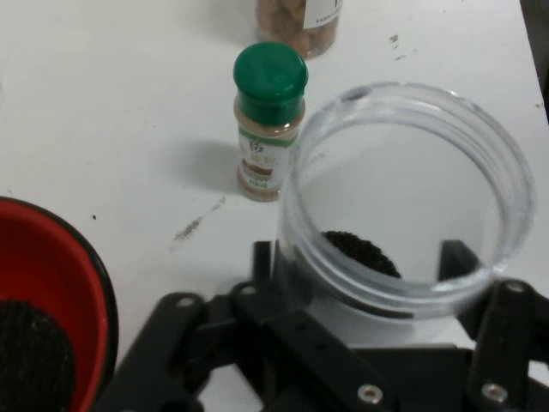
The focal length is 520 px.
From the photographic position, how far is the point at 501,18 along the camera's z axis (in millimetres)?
413

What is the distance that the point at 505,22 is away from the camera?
41.1 cm

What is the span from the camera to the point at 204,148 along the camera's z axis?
1.127 ft

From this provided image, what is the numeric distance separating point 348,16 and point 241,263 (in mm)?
225

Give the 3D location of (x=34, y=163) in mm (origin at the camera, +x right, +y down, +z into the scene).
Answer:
(-154, -27, 334)

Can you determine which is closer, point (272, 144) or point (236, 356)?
point (236, 356)

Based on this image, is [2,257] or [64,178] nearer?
[2,257]

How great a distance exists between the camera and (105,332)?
222mm

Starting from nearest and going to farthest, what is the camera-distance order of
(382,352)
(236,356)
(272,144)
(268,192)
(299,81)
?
(382,352)
(236,356)
(299,81)
(272,144)
(268,192)

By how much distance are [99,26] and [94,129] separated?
9.7cm

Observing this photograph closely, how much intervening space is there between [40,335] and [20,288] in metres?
0.03

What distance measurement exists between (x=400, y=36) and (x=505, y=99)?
0.09 meters

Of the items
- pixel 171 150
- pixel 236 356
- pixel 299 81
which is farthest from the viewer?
pixel 171 150

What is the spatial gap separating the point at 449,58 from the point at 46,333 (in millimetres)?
326

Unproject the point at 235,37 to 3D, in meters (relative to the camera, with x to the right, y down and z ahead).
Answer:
(-0.030, -0.127, 0.392)

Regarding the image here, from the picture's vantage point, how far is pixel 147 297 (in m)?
0.29

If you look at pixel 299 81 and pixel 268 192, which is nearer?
pixel 299 81

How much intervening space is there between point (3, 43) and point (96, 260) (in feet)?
0.77

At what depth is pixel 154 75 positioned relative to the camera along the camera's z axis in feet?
1.22

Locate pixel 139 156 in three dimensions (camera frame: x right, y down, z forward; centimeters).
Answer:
(-8.9, -3.2, 33.9)

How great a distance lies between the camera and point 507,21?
412mm

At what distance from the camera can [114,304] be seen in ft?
0.76

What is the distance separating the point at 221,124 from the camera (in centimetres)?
35.3
